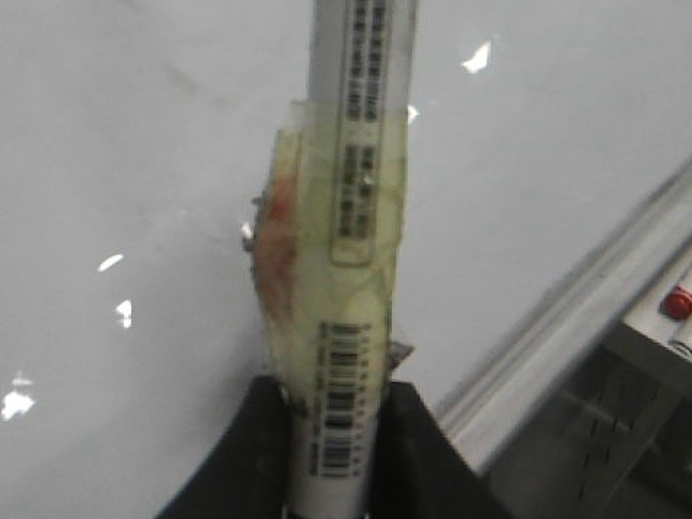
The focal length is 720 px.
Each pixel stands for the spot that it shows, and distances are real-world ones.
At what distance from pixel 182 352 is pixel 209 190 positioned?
36 millimetres

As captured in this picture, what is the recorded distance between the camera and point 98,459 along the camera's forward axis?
0.142 meters

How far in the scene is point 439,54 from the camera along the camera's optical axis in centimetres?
19.4

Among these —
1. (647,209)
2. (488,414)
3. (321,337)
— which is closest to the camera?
(321,337)

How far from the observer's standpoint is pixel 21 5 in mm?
142

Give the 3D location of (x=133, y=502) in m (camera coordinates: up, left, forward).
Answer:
(-0.048, 0.042, 0.144)

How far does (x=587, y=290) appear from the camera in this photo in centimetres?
20.8

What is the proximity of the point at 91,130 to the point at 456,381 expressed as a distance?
0.347ft

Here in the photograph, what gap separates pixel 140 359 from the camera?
147 mm

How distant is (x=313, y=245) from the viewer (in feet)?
0.334

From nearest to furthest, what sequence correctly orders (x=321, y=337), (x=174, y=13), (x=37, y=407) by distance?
(x=321, y=337) → (x=37, y=407) → (x=174, y=13)

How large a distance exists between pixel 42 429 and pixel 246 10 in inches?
3.98

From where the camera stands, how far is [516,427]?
0.186 metres

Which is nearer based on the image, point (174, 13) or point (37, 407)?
point (37, 407)

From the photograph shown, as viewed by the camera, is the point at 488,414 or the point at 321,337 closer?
the point at 321,337

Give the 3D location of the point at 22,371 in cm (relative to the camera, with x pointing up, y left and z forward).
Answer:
(-2.1, 6.1, 13.7)

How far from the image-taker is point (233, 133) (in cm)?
16.2

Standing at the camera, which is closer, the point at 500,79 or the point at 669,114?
the point at 500,79

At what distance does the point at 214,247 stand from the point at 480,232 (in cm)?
7.5

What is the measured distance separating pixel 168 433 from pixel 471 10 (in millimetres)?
138

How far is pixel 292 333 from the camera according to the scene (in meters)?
0.109

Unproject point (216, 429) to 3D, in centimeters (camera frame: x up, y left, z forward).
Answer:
(-3.6, 2.7, 15.4)
